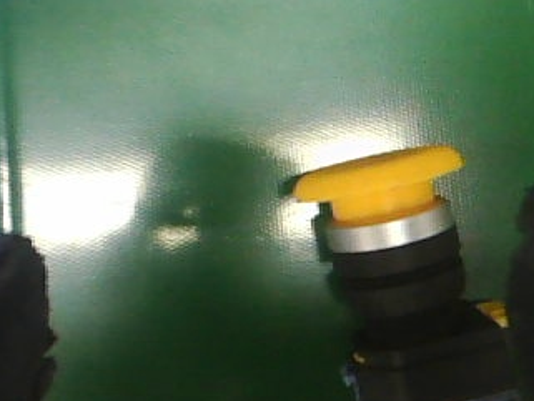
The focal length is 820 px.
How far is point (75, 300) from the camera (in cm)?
19.3
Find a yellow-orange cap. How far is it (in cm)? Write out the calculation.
Position in the image: (388, 187)
Edge pixels: (374, 155), (388, 220)
Size in the image = √((388 − 374)² + (220 − 155)²) = 66 px
Actual size ≈ 1.6 cm
Depth = focal length × actual size / size in the image = 820 × 1.6 / 66 = 19.9 cm
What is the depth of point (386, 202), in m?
0.185
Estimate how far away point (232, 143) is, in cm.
19.8
